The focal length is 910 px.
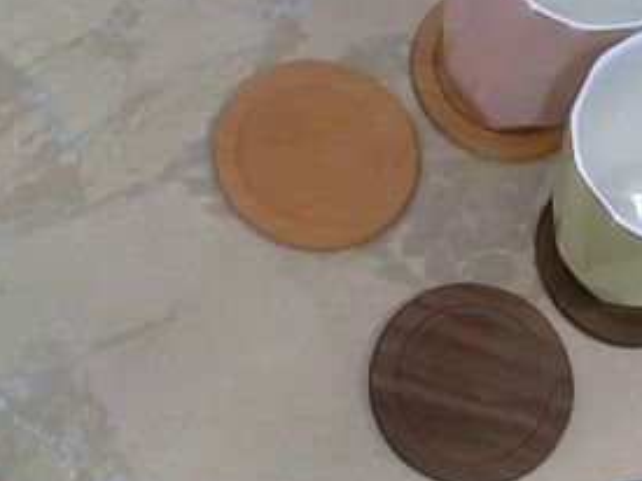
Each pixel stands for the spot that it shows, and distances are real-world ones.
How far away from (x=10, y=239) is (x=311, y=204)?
125 millimetres

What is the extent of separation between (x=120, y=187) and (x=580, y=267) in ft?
0.653

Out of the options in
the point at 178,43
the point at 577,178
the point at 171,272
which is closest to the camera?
the point at 577,178

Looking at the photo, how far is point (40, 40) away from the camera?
1.428ft

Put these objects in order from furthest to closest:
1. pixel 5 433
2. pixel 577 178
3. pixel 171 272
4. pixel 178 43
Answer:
pixel 178 43 > pixel 171 272 > pixel 5 433 > pixel 577 178

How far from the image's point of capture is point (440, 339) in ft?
1.285

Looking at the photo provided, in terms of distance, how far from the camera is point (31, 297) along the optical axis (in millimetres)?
397

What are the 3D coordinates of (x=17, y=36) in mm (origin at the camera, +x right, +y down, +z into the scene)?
(-129, -87, 435)

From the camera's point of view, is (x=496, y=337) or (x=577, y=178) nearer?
(x=577, y=178)

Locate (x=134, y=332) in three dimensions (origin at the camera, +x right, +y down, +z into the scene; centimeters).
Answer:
(-7.6, 3.9, 39.3)

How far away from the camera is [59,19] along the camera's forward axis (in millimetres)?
439

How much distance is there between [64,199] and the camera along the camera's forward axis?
1.350 ft

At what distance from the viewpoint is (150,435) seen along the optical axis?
38.0cm

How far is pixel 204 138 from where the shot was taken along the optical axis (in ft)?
1.388

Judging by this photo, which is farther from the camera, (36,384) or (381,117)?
(381,117)

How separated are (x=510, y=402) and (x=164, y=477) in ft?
0.483

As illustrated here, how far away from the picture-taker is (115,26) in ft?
1.441

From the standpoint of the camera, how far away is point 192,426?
0.381 m

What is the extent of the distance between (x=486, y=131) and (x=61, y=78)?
188mm

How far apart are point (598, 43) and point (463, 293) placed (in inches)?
4.96

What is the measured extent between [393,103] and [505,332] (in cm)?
11.7

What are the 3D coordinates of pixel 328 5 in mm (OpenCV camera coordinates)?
(5, -109, 448)

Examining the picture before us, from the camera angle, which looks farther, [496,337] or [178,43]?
[178,43]
